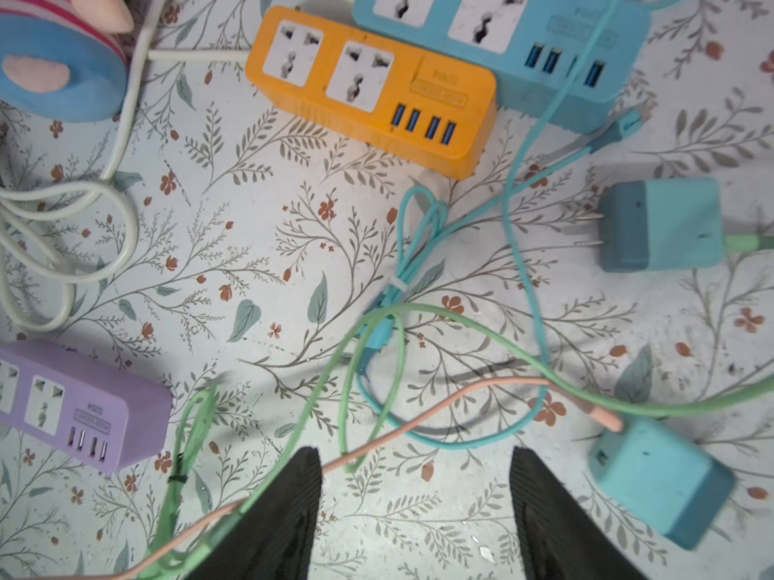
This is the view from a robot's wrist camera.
[INFO] shift to point the jaws at the orange power strip at pixel (372, 89): left: 2.7 centimetres / up: 9.8 centimetres
[INFO] end effector to the orange power strip at pixel (372, 89) axial: 15.5 centimetres
